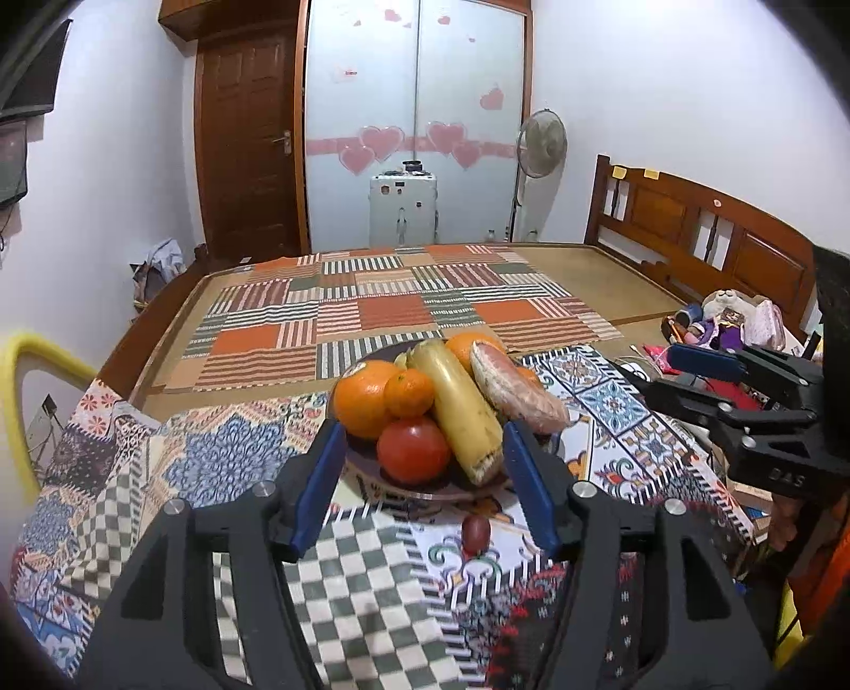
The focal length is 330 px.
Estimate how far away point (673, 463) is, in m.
0.231
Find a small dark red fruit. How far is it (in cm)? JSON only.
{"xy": [475, 534], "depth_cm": 18.4}
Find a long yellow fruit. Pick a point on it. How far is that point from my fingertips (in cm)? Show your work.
Where the fingertips would meet: pixel (425, 427), depth ≈ 13.1 cm
Long yellow fruit: pixel (462, 409), depth ≈ 21.2 cm
Ahead = object depth - fingertip depth = 21.2 - 13.1 = 8.1 cm
Right of the fingertips ≈ 2.5 cm
Down from the fingertips ≈ 0.9 cm
Distance = √(ahead² + right² + down²) = √(8.1² + 2.5² + 0.9²) = 8.5 cm
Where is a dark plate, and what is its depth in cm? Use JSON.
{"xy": [425, 494], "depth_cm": 20.0}
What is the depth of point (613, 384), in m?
0.331
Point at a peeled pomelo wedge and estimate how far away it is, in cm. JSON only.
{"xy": [518, 393], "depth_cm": 23.4}
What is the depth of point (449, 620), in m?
0.142
